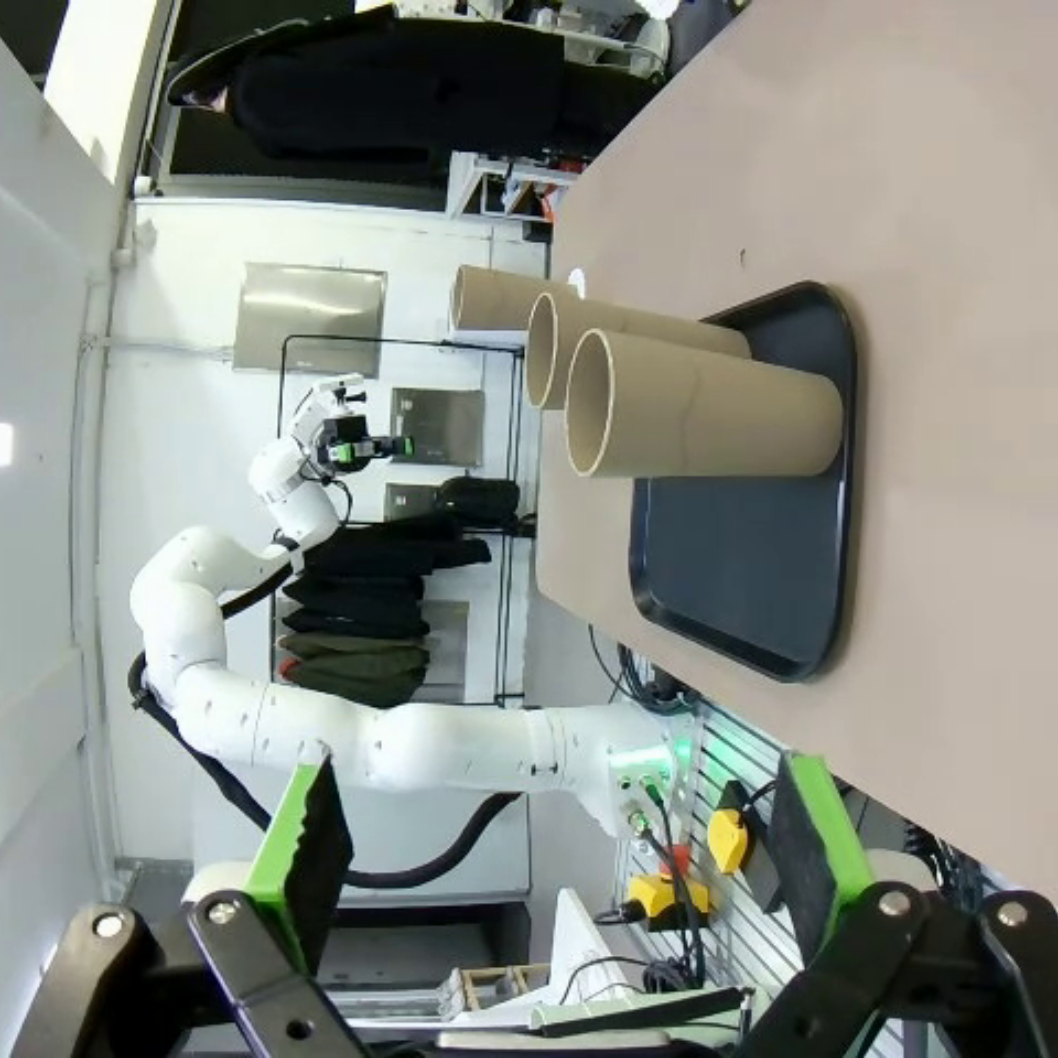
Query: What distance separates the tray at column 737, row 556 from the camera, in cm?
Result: 60.2 centimetres
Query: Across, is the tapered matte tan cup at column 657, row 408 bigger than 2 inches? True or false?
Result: True
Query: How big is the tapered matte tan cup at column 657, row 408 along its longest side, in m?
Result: 0.172 metres
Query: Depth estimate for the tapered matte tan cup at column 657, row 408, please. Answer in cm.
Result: 42.1 centimetres
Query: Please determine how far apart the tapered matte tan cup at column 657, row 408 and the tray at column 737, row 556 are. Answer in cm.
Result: 21.6 centimetres
